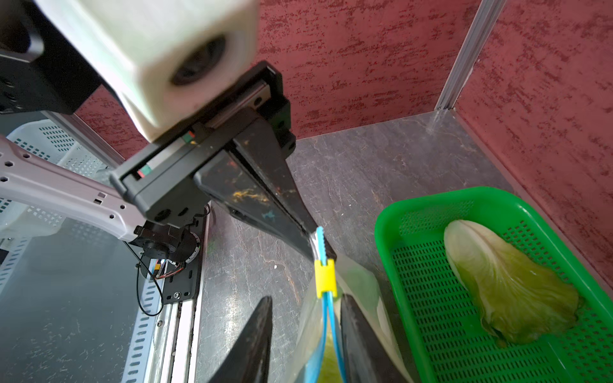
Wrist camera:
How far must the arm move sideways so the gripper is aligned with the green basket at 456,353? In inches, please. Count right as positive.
+9.5
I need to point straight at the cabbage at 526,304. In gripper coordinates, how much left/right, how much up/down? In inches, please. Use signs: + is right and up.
+11.8, -6.7
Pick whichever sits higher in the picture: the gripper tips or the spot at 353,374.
the gripper tips
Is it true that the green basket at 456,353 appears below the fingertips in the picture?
yes
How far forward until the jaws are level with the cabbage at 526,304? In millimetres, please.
132
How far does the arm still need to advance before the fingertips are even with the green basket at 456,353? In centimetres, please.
13.4
